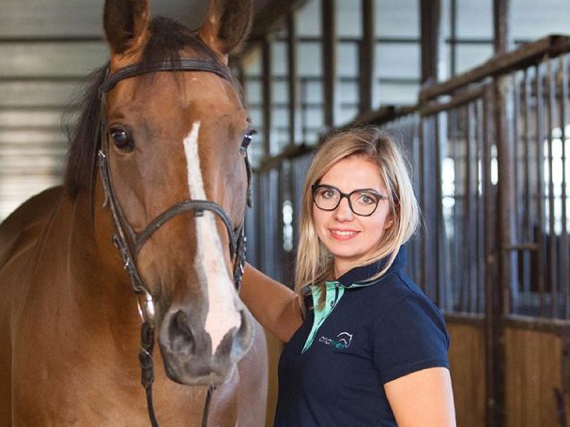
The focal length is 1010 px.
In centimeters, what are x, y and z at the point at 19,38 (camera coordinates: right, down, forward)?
(-201, -132, 761)

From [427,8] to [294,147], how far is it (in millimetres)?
1952

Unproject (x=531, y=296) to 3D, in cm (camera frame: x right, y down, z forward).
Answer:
(121, 41, 497)

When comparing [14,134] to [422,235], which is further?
[14,134]

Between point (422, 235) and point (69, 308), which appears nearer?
point (69, 308)

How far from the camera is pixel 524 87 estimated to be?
3492 millimetres

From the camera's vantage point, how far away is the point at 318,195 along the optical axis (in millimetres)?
1698

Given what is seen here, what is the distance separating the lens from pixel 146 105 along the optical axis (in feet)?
5.57

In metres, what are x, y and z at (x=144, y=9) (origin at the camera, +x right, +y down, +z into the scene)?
(-0.26, -0.37, 1.84)

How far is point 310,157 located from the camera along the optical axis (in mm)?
5848

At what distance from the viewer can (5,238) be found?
12.3 ft

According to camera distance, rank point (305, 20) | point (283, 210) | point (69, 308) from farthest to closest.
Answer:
point (305, 20) → point (283, 210) → point (69, 308)

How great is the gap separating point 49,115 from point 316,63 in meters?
4.11

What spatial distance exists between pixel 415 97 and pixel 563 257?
900 centimetres

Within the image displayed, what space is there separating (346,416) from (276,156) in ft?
18.2

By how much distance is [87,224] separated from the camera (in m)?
2.04

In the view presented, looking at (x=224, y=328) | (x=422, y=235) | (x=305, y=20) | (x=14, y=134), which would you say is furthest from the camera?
(x=14, y=134)

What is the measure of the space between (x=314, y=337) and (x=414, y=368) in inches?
9.1

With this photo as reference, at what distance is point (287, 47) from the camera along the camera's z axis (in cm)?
742

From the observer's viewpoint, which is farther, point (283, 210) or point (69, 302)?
point (283, 210)

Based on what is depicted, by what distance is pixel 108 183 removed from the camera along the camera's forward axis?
1.78m

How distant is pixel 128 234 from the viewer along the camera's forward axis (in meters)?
1.71

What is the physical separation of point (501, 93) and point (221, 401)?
1.93 metres
